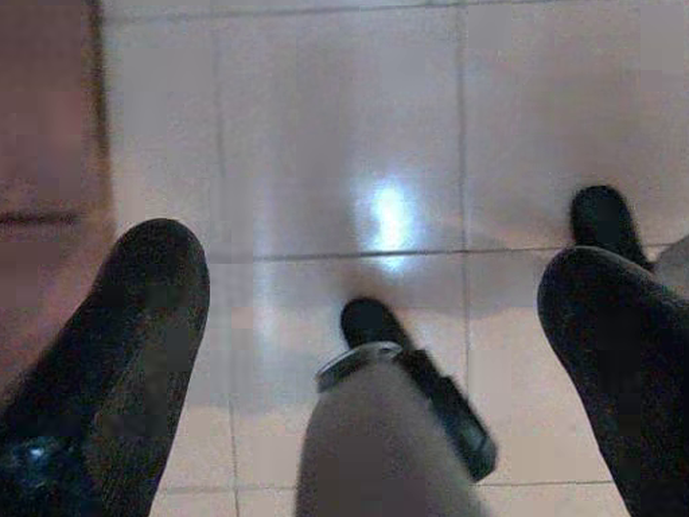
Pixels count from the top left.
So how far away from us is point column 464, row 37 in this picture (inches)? It's roughly 24.7 inches from the lens.
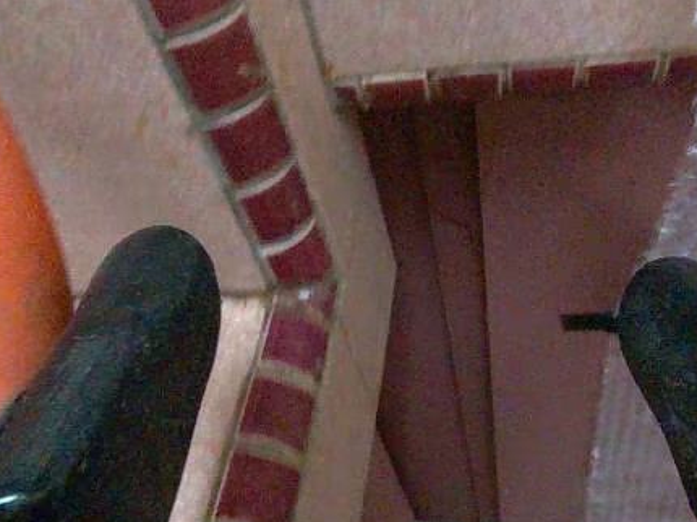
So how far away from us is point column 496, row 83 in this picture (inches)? It's roughly 7.2 inches from the lens.
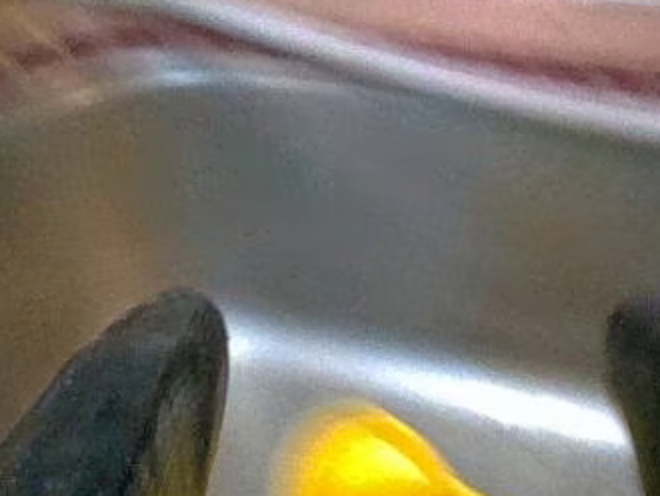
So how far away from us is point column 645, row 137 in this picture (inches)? It's roughly 10.7 inches from the lens.
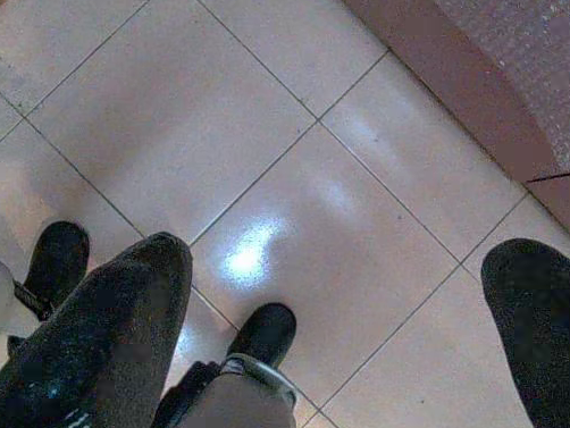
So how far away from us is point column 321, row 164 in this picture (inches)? It's roughly 26.0 inches from the lens.
